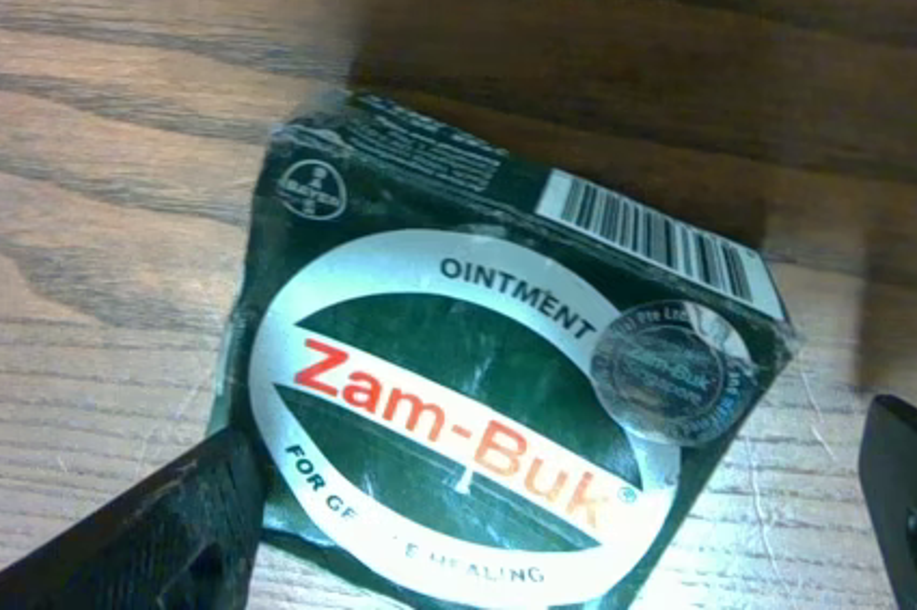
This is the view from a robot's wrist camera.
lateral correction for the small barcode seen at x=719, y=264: right
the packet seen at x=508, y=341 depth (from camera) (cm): 8
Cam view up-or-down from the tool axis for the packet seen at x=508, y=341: up
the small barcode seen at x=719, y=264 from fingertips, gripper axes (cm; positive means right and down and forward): (2, -3, 1)
